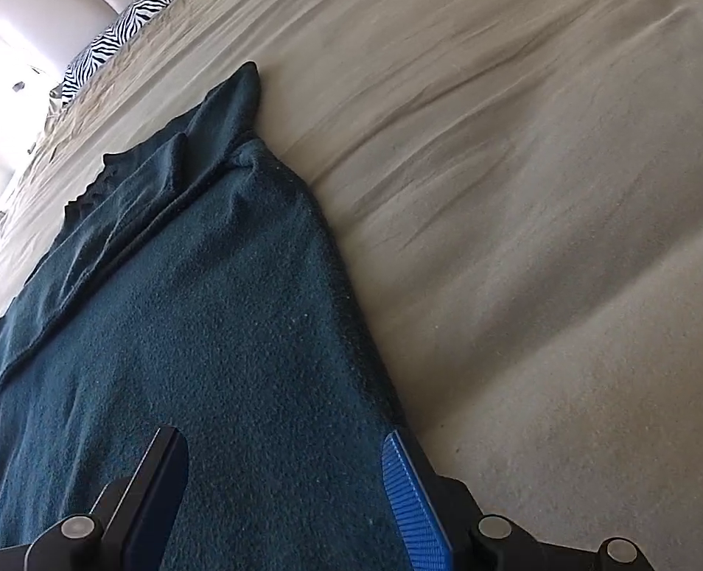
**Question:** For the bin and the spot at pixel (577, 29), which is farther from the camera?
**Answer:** I'd need a view that shows the bin, and this one doesn't.

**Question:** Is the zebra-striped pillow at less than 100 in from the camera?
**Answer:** Yes.

